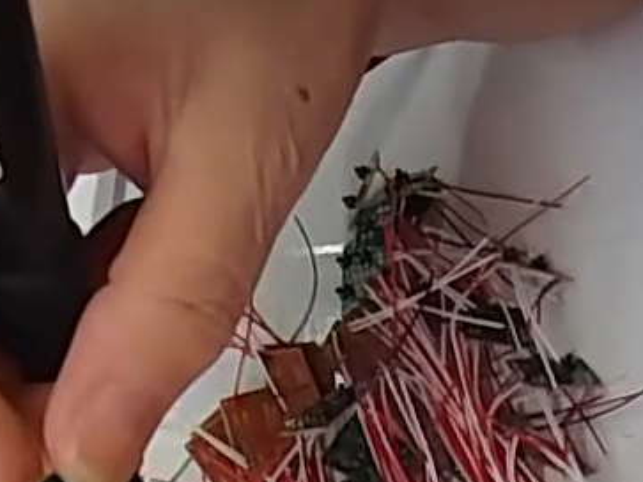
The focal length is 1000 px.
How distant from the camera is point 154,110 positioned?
165 millimetres

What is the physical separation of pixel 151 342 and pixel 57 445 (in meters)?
0.019

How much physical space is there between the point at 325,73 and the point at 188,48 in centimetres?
2.7

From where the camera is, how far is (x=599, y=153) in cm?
36.0

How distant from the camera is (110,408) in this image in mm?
150

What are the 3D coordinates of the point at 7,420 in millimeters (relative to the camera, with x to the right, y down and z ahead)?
(-43, 25, 149)

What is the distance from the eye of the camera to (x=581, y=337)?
336 mm

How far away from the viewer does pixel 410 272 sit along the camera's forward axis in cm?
34.3

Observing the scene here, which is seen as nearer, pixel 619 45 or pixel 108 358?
pixel 108 358

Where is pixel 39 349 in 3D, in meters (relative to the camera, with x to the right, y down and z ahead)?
(-0.043, 0.017, 0.164)

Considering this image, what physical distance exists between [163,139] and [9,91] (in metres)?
0.028

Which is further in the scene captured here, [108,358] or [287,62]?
[287,62]

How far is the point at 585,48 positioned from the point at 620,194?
0.058 meters

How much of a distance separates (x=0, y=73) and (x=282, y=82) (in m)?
0.047

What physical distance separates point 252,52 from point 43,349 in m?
0.058

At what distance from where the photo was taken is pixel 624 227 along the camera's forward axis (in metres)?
0.349

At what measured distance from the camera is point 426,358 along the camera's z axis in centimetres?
32.5

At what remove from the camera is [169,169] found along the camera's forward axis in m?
0.165

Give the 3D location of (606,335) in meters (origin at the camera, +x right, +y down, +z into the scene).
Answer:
(0.098, 0.033, 0.334)

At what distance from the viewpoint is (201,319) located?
0.157m

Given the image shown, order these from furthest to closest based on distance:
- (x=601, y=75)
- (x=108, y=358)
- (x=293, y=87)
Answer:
(x=601, y=75) > (x=293, y=87) > (x=108, y=358)

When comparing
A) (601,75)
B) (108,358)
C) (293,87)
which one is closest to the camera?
(108,358)
